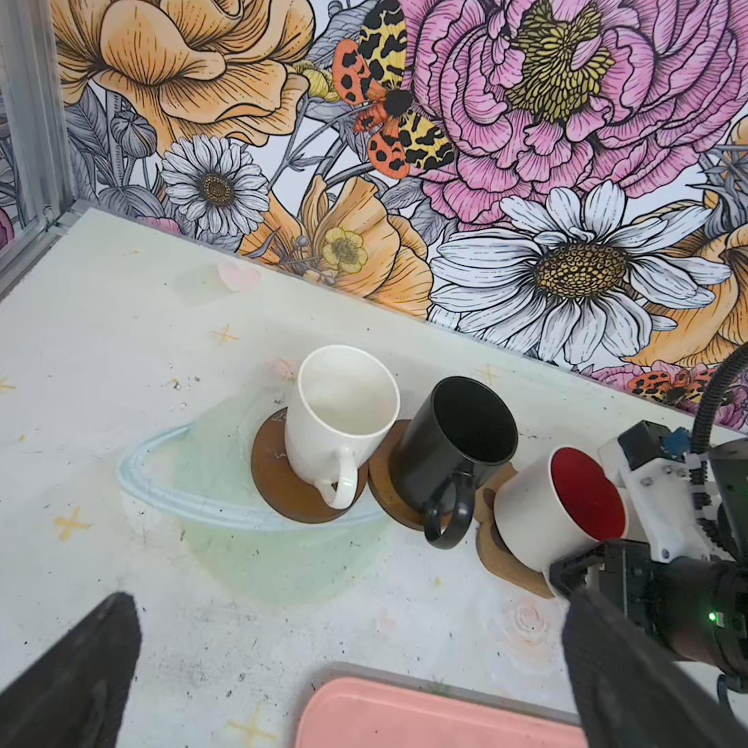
Please report the distance between the lens and the brown coaster @ x=269, y=460.
a. 41.0 cm
b. 82.7 cm
c. 166.9 cm
=> a
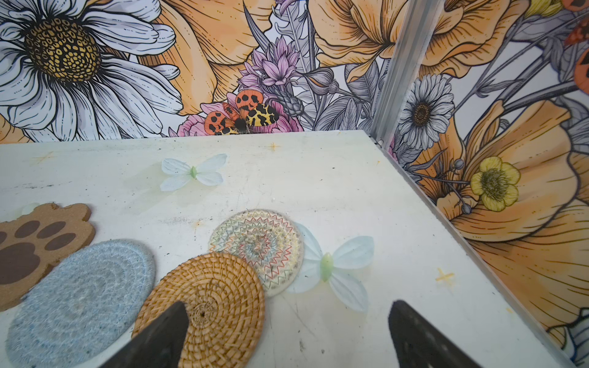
Please report the distance between the lens and the rattan coaster @ x=204, y=305.
a. 9.0 cm
b. 4.4 cm
c. 18.2 cm
d. 2.2 cm
=> c
